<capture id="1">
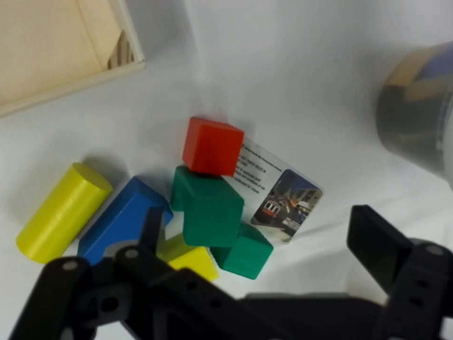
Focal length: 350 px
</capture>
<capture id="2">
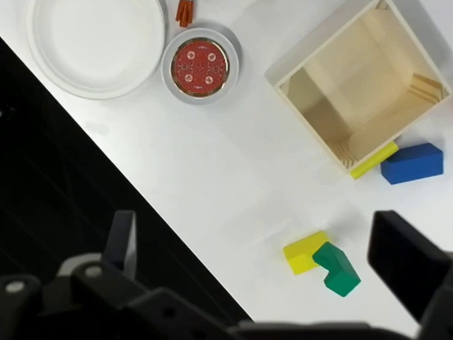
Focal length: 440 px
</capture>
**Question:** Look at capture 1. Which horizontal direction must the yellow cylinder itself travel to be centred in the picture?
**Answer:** Right

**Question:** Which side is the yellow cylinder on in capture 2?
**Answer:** Right

